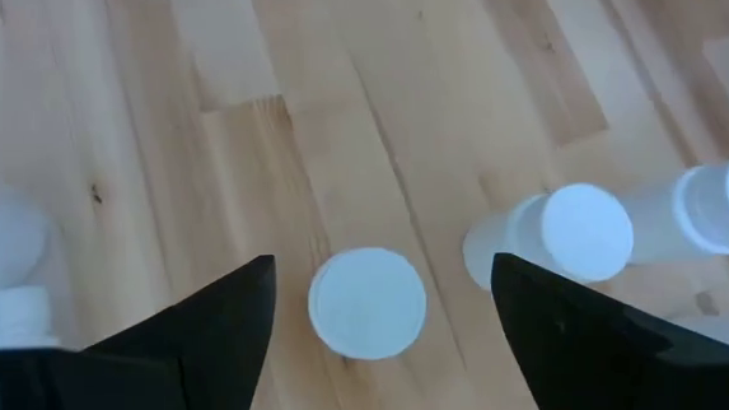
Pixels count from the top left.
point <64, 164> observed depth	19.7 cm
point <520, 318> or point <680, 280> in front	point <520, 318>
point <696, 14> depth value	27.3 cm
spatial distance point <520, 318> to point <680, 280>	19.0 cm
